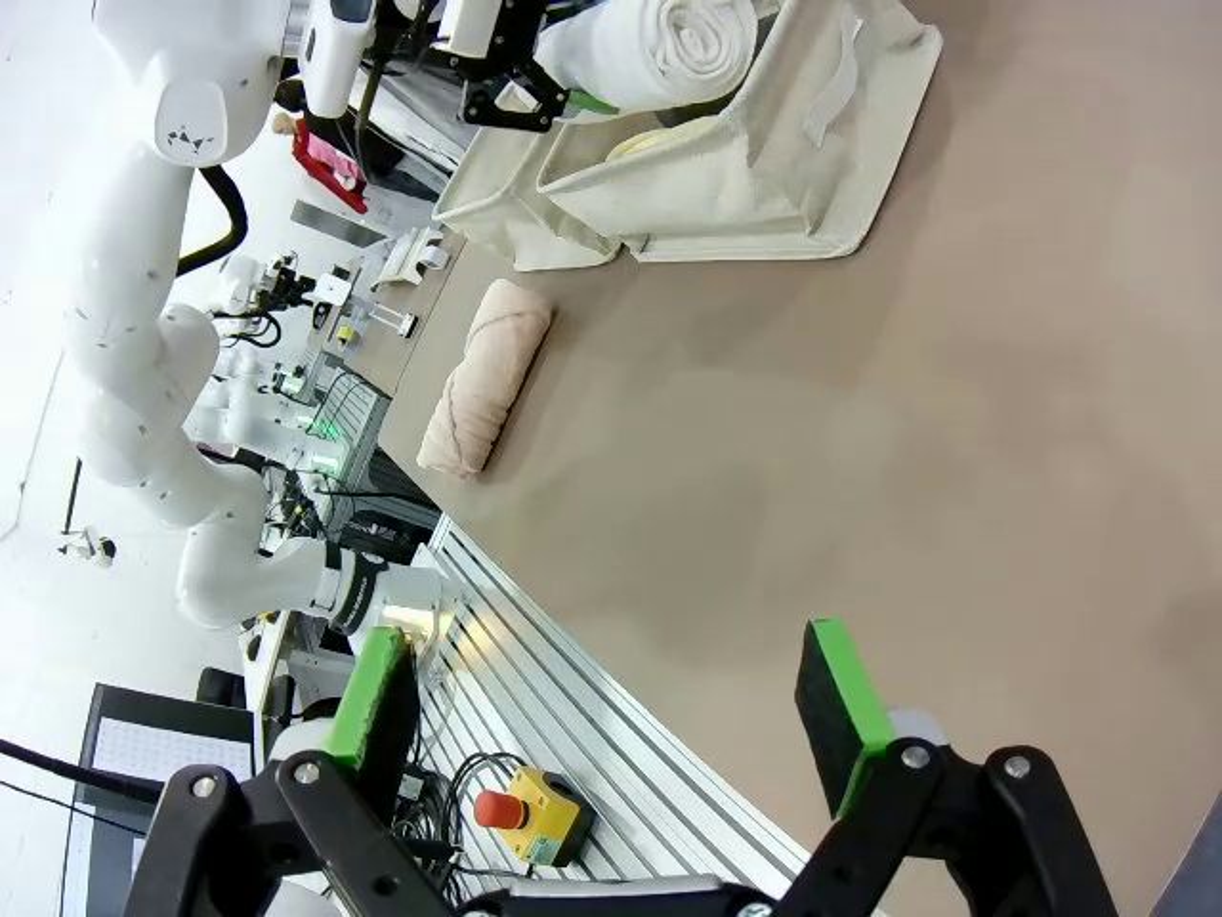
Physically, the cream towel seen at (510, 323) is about 20.7 cm in length.
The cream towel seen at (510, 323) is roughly 7.3 cm across.
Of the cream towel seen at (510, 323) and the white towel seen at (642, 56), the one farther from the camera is the cream towel.
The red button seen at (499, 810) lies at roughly 59.8 cm from the camera.
